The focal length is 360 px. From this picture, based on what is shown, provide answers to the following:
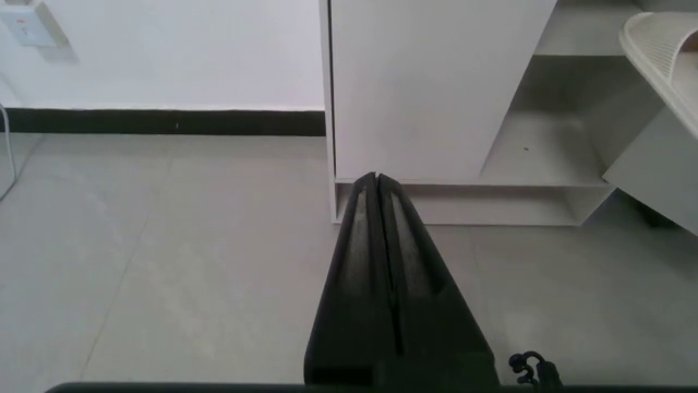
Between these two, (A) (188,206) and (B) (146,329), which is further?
(A) (188,206)

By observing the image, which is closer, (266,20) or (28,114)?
(266,20)

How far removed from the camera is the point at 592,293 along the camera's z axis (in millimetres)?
576

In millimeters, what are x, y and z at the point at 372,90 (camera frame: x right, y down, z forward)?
(32, -129, 417)

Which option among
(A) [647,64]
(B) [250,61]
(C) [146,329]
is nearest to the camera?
(A) [647,64]

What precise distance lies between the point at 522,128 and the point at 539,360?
369 mm

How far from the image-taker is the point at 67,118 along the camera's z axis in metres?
0.733

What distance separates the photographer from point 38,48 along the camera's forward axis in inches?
24.88

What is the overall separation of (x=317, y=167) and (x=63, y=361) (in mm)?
504

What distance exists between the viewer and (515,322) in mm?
546

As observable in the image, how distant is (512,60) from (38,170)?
2.841 feet

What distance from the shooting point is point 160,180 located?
696 millimetres

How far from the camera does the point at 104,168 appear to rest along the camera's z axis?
713 mm

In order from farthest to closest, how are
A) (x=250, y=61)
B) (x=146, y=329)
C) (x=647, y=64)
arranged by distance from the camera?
(x=250, y=61)
(x=146, y=329)
(x=647, y=64)

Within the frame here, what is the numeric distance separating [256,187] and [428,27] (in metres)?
0.444

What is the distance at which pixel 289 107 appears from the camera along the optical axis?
721 millimetres

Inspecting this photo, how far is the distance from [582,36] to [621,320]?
0.432 meters

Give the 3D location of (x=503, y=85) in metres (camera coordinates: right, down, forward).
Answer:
(0.185, -0.134, 0.414)

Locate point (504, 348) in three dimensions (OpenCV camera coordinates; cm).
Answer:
(23.6, 22.0, 52.1)

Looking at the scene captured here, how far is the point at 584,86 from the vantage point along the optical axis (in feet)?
1.957

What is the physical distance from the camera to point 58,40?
609 mm

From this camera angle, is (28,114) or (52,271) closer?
(52,271)

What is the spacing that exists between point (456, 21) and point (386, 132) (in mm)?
157
